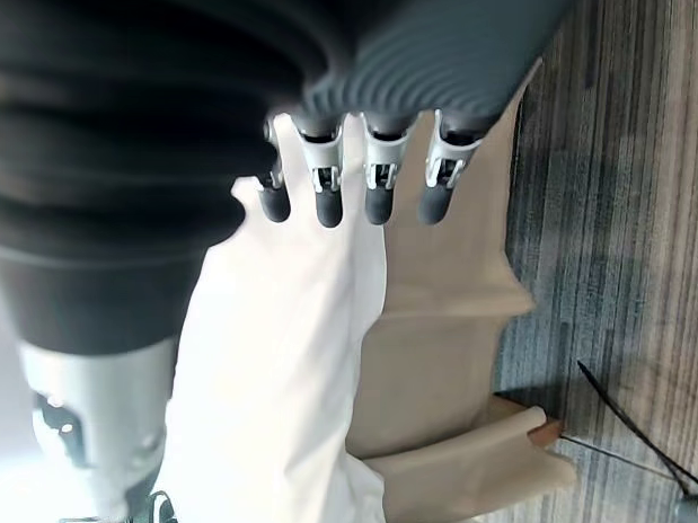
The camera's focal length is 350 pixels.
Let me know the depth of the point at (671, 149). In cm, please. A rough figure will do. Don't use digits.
fifty-four centimetres
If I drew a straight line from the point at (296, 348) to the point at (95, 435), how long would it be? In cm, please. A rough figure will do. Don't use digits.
twenty-one centimetres
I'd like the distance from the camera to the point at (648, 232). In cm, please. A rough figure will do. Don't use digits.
fifty-six centimetres
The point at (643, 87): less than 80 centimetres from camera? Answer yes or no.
yes
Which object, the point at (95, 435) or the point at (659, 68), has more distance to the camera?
the point at (659, 68)
